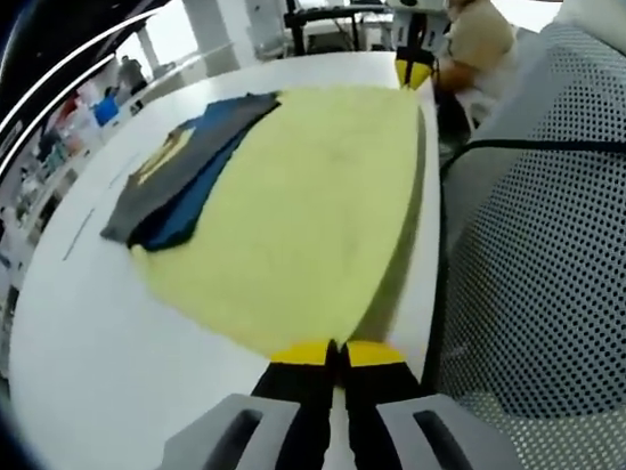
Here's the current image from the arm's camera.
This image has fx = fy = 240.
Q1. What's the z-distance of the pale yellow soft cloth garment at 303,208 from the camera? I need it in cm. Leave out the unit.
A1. 19

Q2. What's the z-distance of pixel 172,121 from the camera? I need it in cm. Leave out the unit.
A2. 46

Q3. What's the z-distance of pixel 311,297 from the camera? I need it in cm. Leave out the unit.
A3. 14

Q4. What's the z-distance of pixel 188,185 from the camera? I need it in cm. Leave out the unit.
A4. 25

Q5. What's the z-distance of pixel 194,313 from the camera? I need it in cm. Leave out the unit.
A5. 15

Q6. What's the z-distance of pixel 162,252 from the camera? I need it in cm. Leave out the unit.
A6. 19

